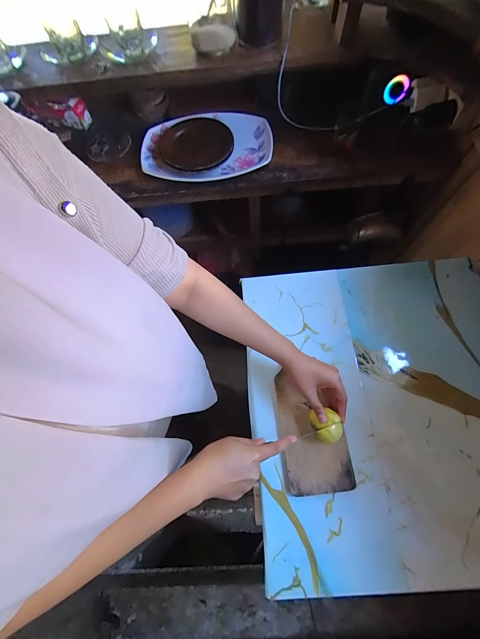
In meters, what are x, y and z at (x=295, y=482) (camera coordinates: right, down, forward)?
(0.095, 0.281, 0.469)

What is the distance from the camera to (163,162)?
0.727 m

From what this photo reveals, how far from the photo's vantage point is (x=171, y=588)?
1.669 ft

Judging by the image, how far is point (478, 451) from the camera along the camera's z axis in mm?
477

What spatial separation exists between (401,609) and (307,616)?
0.533 feet

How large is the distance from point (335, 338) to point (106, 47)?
0.875 meters

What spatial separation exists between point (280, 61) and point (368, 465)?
0.884 metres

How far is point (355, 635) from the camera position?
0.468 meters

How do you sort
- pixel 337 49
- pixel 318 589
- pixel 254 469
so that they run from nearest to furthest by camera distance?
pixel 254 469
pixel 318 589
pixel 337 49

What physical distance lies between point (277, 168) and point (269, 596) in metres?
0.878

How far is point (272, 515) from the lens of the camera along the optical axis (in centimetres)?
46.4

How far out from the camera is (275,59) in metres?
0.639

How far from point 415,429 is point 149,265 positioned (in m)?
0.529

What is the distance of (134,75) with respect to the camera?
0.670 metres

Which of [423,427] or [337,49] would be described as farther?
[337,49]

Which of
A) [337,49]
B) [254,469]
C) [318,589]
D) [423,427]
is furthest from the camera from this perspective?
[337,49]

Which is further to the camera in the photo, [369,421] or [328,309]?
[328,309]

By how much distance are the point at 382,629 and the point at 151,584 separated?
41.4cm

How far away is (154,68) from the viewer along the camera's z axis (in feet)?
2.176

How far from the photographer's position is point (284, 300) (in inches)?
23.97

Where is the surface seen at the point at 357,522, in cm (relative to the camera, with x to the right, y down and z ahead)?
(19.4, 33.7, 45.1)

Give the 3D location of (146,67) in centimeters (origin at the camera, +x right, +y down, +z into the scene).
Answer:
(-22.8, -61.6, 66.4)

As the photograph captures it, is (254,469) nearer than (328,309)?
Yes
